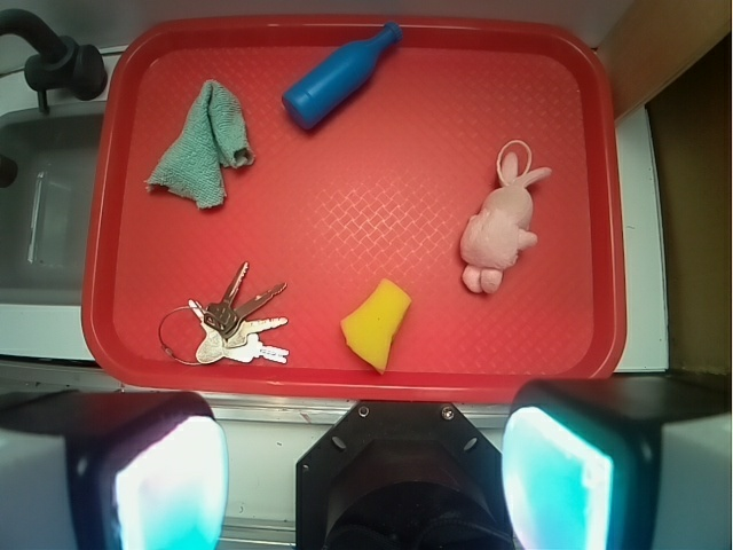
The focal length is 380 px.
How wide should I open the fingers to get around the blue bottle at (332, 78)? -> Around 1.3 inches
Tell me how far into the scene the red tray at (596, 206) sits, measured from the camera. -> Around 11.9 inches
